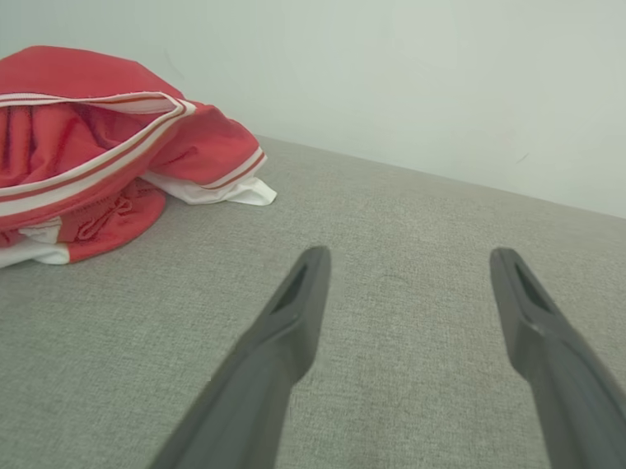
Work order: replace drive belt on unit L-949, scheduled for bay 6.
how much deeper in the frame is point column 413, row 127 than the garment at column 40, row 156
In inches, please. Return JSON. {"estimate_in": 15.1}
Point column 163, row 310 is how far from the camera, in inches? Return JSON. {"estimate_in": 10.1}
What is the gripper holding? Nothing, it's empty.
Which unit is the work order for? Unit L-949
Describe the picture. Two dark gripper fingers are open over a plain grey surface, with a crumpled red and white striped cloth item at the left and a pale wall behind.
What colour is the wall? The wall is a pale, whitish colour.
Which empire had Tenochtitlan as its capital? Tenochtitlan was the capital of the Aztec Empire.
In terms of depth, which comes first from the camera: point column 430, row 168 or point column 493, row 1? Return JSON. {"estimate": "point column 493, row 1"}
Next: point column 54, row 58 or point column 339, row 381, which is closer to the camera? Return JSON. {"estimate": "point column 339, row 381"}
